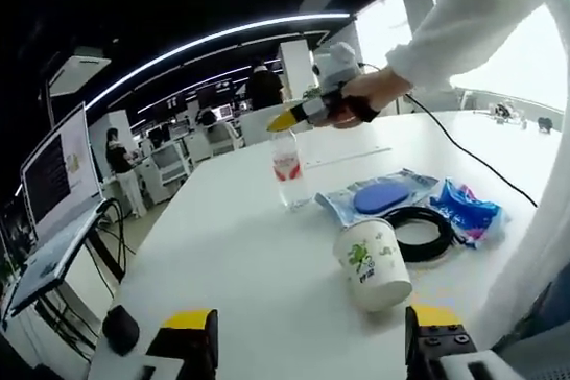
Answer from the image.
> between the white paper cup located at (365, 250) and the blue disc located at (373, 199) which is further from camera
the blue disc
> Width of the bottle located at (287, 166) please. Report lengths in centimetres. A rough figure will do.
approximately 5cm
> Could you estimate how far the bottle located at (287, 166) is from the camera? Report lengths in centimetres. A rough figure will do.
approximately 37cm
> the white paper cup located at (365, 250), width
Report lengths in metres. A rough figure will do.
approximately 0.06m
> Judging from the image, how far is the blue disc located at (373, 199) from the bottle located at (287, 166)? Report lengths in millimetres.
approximately 158mm
